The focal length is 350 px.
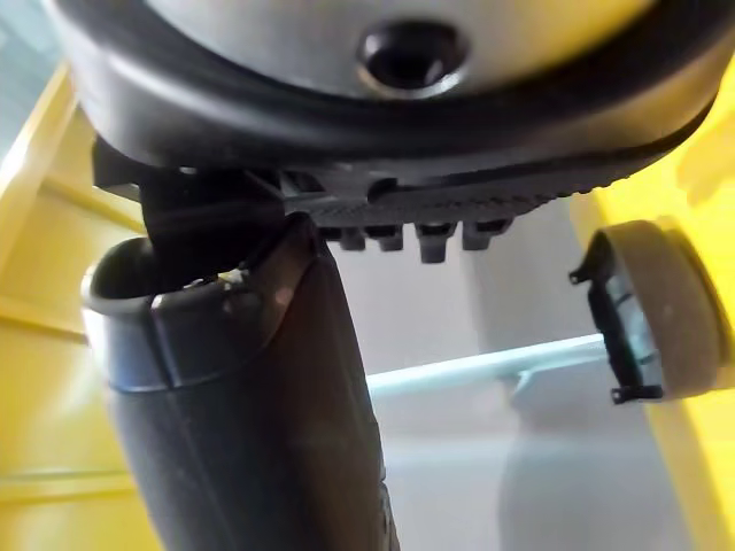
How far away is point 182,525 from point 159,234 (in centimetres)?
5.6

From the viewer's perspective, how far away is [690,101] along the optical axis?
0.196ft

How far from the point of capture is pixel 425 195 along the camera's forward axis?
77 millimetres

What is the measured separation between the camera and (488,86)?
5.5cm

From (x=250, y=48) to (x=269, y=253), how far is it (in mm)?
31

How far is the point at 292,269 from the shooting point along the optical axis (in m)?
0.066

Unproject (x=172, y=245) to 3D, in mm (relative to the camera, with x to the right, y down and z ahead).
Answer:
(-39, -7, 67)

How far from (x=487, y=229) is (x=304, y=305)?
63 millimetres

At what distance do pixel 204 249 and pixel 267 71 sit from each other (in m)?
0.034

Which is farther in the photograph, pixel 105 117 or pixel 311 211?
pixel 311 211

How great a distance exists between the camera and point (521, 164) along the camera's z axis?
0.063 metres

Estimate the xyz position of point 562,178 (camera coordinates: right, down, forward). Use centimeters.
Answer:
(3.6, -2.0, 6.8)

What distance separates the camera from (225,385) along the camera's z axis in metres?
0.048

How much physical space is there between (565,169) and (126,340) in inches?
3.27

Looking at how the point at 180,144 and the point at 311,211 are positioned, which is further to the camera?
the point at 311,211

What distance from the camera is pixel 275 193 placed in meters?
0.068

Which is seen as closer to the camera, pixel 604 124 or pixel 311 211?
pixel 604 124

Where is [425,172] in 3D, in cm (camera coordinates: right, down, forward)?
(0.9, -1.9, 6.3)

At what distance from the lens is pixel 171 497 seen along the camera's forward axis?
0.212 feet

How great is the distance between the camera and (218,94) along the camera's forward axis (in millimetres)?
53

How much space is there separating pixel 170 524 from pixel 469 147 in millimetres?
89
